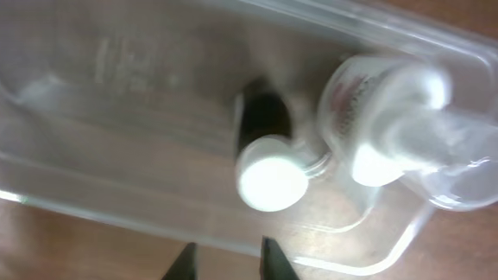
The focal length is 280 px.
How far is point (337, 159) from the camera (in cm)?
24.4
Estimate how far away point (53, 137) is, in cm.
24.4
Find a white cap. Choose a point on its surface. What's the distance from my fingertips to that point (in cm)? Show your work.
Where the fingertips would meet: at (218, 257), depth ≈ 9.5 cm
White cap: at (272, 180), depth ≈ 12.4 cm
Forward = object depth − fingertip depth = 12.4 − 9.5 = 2.9 cm
Right of the fingertips ≈ 2.4 cm
Down from the fingertips ≈ -2.4 cm
Straight-line distance = √(forward² + right² + down²) = √(2.9² + 2.4² + (-2.4)²) = 4.5 cm
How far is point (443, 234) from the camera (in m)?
0.27
